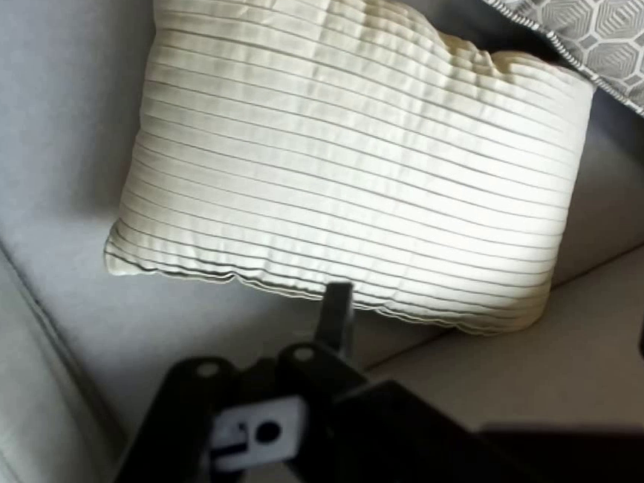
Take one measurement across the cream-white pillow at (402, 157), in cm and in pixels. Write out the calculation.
Actual size ≈ 36.9 cm
Edge pixels: (141, 115), (573, 185)
Size in the image = √((573 − 141)² + (185 − 115)²) = 438 px
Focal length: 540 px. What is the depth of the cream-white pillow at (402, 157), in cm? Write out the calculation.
Depth = focal length × actual size ÷ size in the image = 540 × 36.9 ÷ 438 = 45.5 cm
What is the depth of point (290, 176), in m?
0.41
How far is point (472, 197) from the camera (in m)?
0.46
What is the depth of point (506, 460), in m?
0.08
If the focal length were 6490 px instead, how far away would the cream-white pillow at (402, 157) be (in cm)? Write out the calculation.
Depth = focal length × actual size ÷ size in the image = 6490 × 36.9 ÷ 438 = 546.8 cm
